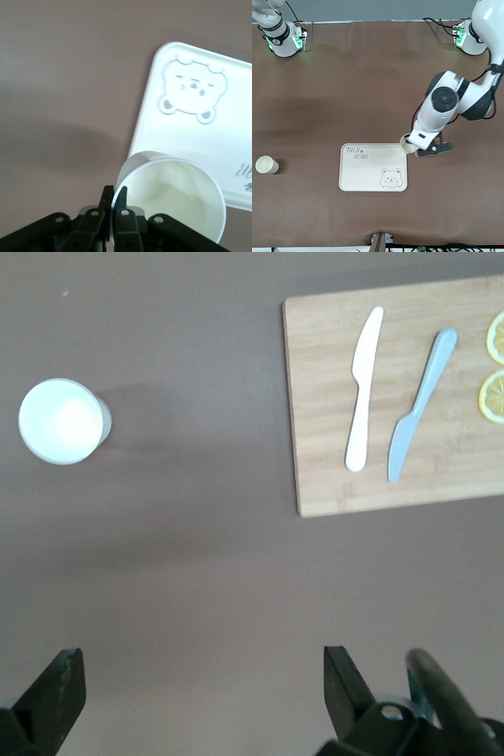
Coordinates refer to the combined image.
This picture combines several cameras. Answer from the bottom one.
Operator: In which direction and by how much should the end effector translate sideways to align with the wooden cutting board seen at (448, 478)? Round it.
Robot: 0.27 m to the right.
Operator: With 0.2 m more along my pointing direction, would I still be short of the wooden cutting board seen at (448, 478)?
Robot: Yes.
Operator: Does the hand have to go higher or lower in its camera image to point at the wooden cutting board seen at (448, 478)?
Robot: Up.
